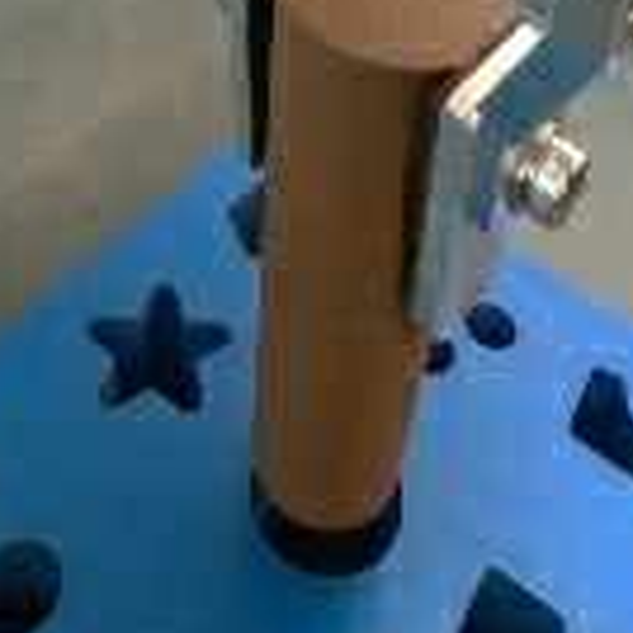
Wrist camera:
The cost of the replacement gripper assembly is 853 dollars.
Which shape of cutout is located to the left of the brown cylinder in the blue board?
A star-shaped cutout is located to the left of the brown cylinder.
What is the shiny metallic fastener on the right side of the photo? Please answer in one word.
Screw
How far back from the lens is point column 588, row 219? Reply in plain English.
The picture puts point column 588, row 219 at a depth of 16in.
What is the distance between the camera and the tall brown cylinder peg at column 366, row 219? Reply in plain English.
The camera is separated from the tall brown cylinder peg at column 366, row 219 by 5in.
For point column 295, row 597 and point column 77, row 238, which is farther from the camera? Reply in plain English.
Measured from the camera, the farther of point column 295, row 597 and point column 77, row 238 is point column 77, row 238.
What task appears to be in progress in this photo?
A gripper appears to be inserting a peg into a matching hole in a board.
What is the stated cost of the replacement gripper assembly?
The stated cost of the replacement gripper assembly is 853 dollars.
